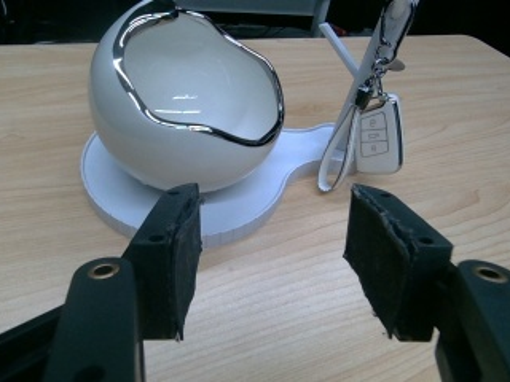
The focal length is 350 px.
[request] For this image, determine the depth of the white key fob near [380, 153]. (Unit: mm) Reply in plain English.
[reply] Relative to the camera, the white key fob near [380, 153] sits at a depth of 286 millimeters.
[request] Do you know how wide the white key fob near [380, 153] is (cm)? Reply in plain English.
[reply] The white key fob near [380, 153] has a width of 3.3 centimeters.
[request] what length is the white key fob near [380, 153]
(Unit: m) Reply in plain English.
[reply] Measured end to end, the white key fob near [380, 153] is approximately 0.062 meters.
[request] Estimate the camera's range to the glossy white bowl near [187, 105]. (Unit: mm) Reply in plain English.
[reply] The depth of the glossy white bowl near [187, 105] is 285 millimeters.
